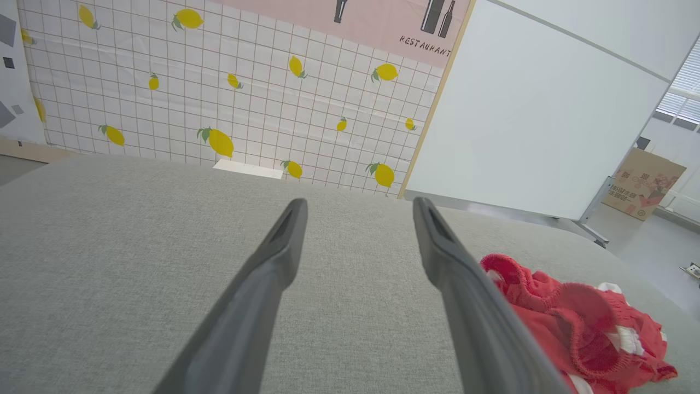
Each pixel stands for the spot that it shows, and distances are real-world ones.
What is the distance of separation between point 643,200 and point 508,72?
7.092 ft

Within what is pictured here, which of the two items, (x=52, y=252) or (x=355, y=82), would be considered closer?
(x=52, y=252)

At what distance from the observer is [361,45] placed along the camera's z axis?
2.623ft

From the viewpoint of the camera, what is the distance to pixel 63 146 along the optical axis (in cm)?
85.7

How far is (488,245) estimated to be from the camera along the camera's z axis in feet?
1.37

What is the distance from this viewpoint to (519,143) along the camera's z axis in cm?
113.8

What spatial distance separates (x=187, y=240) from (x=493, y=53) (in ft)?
3.64

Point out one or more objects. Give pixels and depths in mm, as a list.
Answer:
- cardboard box (645, 180): 2011 mm
- lemon-print grid wall (218, 93): 825 mm

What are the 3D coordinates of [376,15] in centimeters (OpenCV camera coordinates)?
(8.4, -49.5, 76.8)

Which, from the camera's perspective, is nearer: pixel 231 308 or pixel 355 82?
pixel 231 308

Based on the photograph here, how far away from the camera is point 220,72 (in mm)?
796

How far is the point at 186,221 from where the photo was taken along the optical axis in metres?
0.30

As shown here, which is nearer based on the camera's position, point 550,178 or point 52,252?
point 52,252

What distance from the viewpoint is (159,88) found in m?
0.80

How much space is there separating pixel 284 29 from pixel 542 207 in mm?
1416

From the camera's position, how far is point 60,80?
29.94 inches

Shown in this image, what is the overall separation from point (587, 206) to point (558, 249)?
1.23 metres

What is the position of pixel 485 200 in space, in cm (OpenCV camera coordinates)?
(66.1, 6.8, 126.8)
